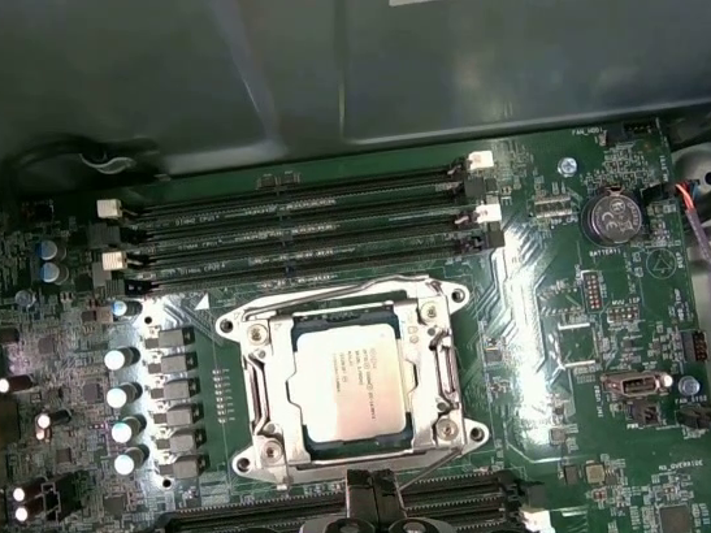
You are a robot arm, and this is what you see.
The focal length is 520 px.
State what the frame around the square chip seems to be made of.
Silver-coloured metal
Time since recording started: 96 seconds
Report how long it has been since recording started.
It has been 96 seconds since recording started.
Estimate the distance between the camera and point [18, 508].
18.6 centimetres
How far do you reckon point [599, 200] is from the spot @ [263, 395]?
15.4 centimetres
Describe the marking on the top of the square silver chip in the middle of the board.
It has several lines of small printed text on its shiny metal surface.
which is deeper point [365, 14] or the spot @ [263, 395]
the spot @ [263, 395]
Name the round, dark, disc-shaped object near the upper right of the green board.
A coin cell battery
